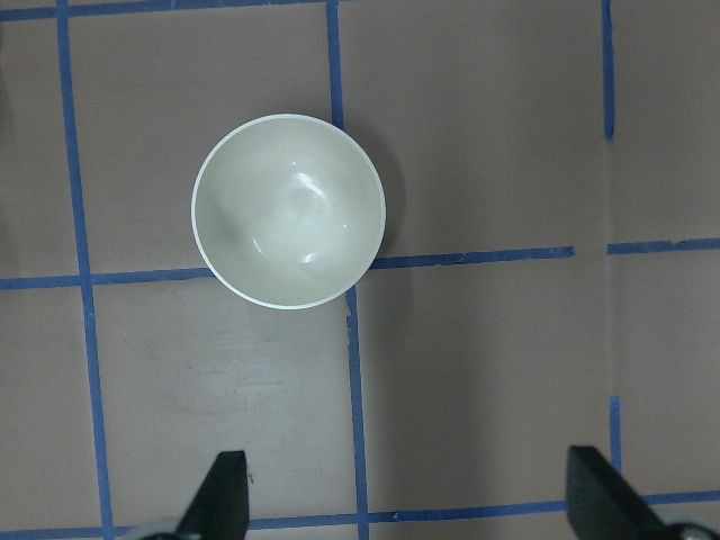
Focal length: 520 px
Cam-frame end effector up/down to face the bowl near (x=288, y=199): up
the bowl ahead of fingertips along the gripper's axis: 31.8 cm
the bowl horizontal offset from tool tip: 8.2 cm to the left
